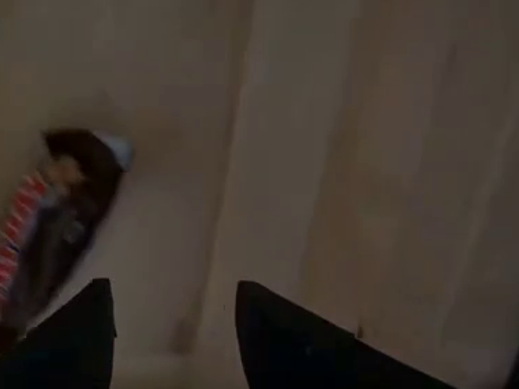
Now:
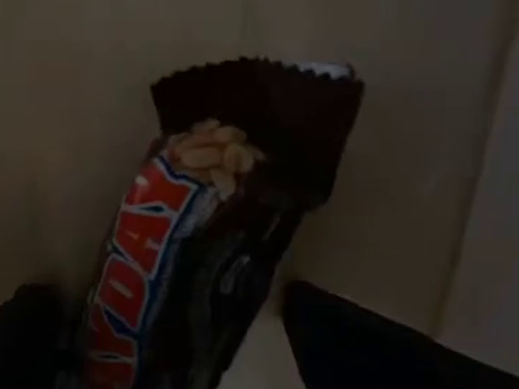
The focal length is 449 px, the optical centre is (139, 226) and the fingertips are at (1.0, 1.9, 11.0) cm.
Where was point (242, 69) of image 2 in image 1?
[84, 138]
